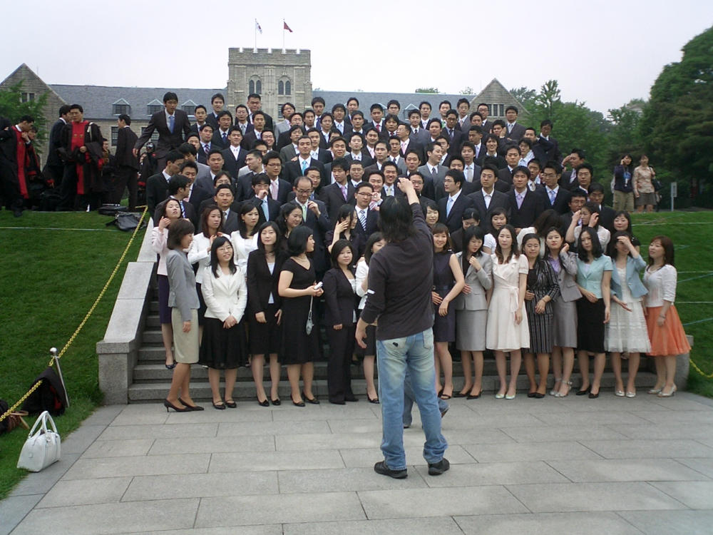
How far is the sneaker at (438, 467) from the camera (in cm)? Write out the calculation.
Opposite edges: (427, 472), (449, 463)
Actual size across the view ≈ 15.6 cm
Size in pixels = √((449 - 427)² + (472 - 463)²) = 24 px
Focal length ≈ 760 px
Depth = focal length · actual size / size in pixels = 760 · 15.6 / 24 = 494.0 cm
